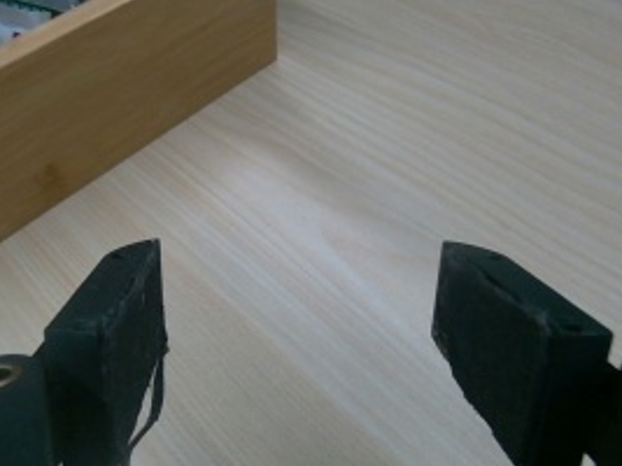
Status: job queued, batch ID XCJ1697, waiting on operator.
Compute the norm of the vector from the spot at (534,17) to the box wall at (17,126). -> 30.2 centimeters
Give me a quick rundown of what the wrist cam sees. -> Two dark gripper fingers are open over a pale wood-grain surface, with nothing between them. Part of a wooden box or tray is at the upper left, with a bit of its contents just visible at the corner of the frame.
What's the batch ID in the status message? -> The batch ID is XCJ1697.
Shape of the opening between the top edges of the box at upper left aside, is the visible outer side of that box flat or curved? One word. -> Flat
